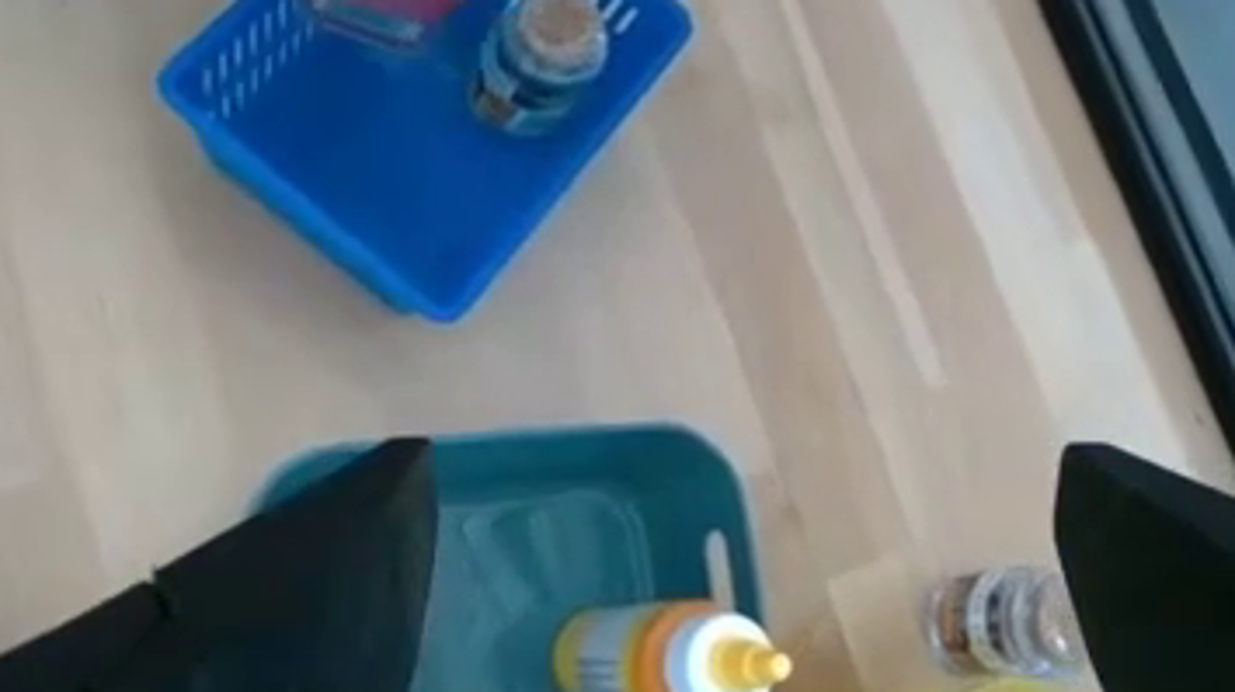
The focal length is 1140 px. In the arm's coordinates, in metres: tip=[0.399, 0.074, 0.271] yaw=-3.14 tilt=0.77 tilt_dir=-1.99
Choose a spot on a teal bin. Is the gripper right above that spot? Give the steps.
Teal bin: at (554, 565)
Going straight down, the gripper lands at: (352, 629)
Error right in the picture ≈ 0.066 m
Error up in the picture ≈ 0.024 m
Picture right, in the arm's axes = (cos(yaw), sin(yaw)) = (cos(-3.14), sin(-3.14)) = (-1.000, -0.002)
Picture up, in the arm's axes = (-sin(yaw), cos(yaw)) = (0.002, -1.000)
Move = error right * picture right + error up * picture up = 0.066 * (-1.000, -0.002) + 0.024 * (0.002, -1.000) = (-0.066, -0.024) m
Goal = tip + move = (0.399, 0.074) + (-0.066, -0.024) = (0.333, 0.050) m
Distance to move = sqrt((-0.066)^2 + (-0.024)^2) = 0.070 m
Lined up (within 0.02 m)? 0.070 >= 0.02, so no
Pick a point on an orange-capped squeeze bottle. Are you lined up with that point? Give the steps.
Orange-capped squeeze bottle: at (666, 672)
Going straight down, the gripper lands at: (352, 629)
Error right in the picture ≈ 0.074 m
Error up in the picture ≈ -0.013 m
Picture right, in the arm's axes = (cos(yaw), sin(yaw)) = (cos(-3.14), sin(-3.14)) = (-1.000, -0.002)
Picture up, in the arm's axes = (-sin(yaw), cos(yaw)) = (0.002, -1.000)
Move = error right * picture right + error up * picture up = 0.074 * (-1.000, -0.002) + (-0.013) * (0.002, -1.000) = (-0.074, 0.013) m
Goal = tip + move = (0.399, 0.074) + (-0.074, 0.013) = (0.325, 0.087) m
Distance to move = sqrt((-0.074)^2 + 0.013^2) = 0.075 m
Lined up (within 0.02 m)? 0.075 >= 0.02, so no
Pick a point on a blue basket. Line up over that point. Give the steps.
Blue basket: at (297, 119)
Going straight down, the gripper lands at: (352, 629)
Error right in the picture ≈ -0.035 m
Error up in the picture ≈ 0.171 m
Picture right, in the arm's axes = (cos(yaw), sin(yaw)) = (cos(-3.14), sin(-3.14)) = (-1.000, -0.002)
Picture up, in the arm's axes = (-sin(yaw), cos(yaw)) = (0.002, -1.000)
Move = error right * picture right + error up * picture up = -0.035 * (-1.000, -0.002) + 0.171 * (0.002, -1.000) = (0.035, -0.171) m
Goal = tip + move = (0.399, 0.074) + (0.035, -0.171) = (0.434, -0.097) m
Distance to move = sqrt(0.035^2 + (-0.171)^2) = 0.175 m
Lined up before moving (within 0.02 m)? 0.175 >= 0.02, so no
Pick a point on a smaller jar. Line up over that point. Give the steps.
Smaller jar: at (544, 50)
Going straight down, the gripper lands at: (352, 629)
Error right in the picture ≈ 0.038 m
Error up in the picture ≈ 0.187 m
Picture right, in the arm's axes = (cos(yaw), sin(yaw)) = (cos(-3.14), sin(-3.14)) = (-1.000, -0.002)
Picture up, in the arm's axes = (-sin(yaw), cos(yaw)) = (0.002, -1.000)
Move = error right * picture right + error up * picture up = 0.038 * (-1.000, -0.002) + 0.187 * (0.002, -1.000) = (-0.038, -0.187) m
Goal = tip + move = (0.399, 0.074) + (-0.038, -0.187) = (0.361, -0.113) m
Distance to move = sqrt((-0.038)^2 + (-0.187)^2) = 0.191 m
Lined up before moving (within 0.02 m)? 0.191 >= 0.02, so no
